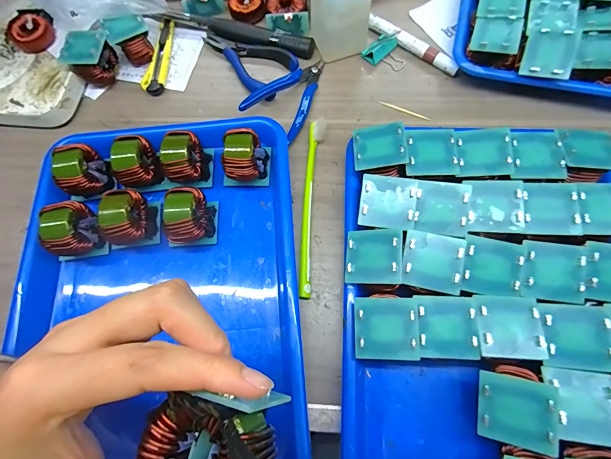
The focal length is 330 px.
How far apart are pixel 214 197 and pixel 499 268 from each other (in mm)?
266

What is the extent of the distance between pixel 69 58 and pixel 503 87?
1.615 feet

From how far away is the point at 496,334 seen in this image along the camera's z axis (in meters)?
0.247

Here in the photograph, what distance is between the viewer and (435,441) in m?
0.263

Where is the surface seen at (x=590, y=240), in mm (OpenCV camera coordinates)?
(231, 9, 269)

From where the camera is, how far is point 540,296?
259 mm

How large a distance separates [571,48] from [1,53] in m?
0.628

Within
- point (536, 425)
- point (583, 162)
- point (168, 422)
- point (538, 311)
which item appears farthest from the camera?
point (583, 162)

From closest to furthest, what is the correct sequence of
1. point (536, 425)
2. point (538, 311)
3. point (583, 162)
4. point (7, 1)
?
point (536, 425), point (538, 311), point (583, 162), point (7, 1)

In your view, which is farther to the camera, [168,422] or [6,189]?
[6,189]

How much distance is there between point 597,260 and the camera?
26.1 cm

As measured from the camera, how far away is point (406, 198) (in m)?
0.282

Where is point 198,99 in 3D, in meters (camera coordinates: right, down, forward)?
(-0.128, -0.155, 0.395)

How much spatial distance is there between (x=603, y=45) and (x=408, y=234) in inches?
11.65

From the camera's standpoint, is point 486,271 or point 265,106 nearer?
point 486,271

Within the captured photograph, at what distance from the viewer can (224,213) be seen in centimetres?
33.7

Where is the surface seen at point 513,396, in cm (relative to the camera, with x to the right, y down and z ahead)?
(14.4, 11.6, 23.3)

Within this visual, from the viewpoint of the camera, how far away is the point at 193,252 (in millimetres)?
327

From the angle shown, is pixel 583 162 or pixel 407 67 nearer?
pixel 583 162

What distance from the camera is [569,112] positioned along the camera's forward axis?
364 millimetres

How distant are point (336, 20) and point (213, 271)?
290 mm

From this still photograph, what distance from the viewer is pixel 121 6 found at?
37.3 centimetres

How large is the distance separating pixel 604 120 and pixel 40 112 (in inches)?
24.22
